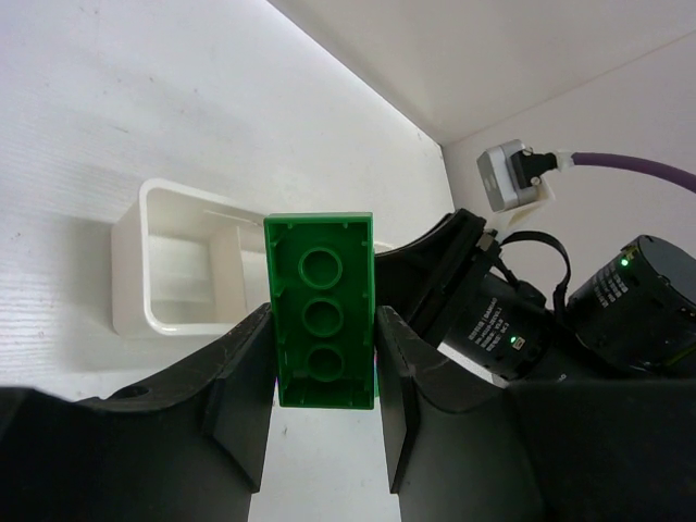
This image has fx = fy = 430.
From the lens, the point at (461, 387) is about 0.077 m away.
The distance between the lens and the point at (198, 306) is 0.330 m.
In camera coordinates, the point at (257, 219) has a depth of 0.338 m.
